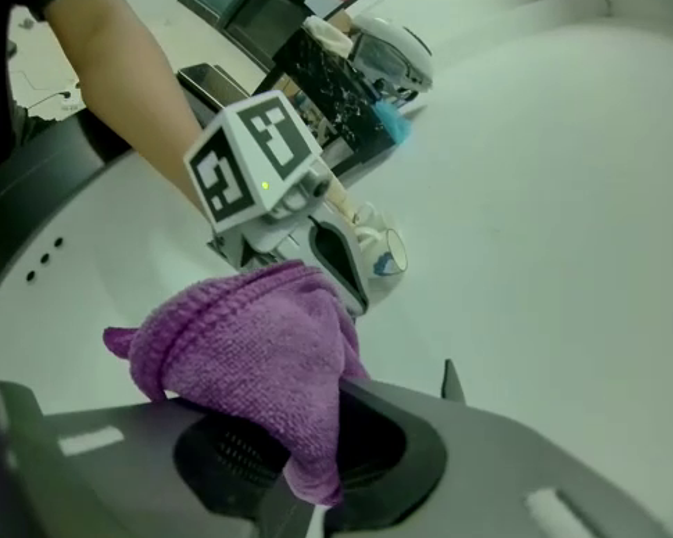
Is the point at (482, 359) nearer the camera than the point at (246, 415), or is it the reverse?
the point at (246, 415)

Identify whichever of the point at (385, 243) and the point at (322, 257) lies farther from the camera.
the point at (385, 243)

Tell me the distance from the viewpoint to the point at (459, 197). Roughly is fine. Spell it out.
thirty-nine centimetres

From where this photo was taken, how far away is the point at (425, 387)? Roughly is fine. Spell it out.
twenty-four centimetres

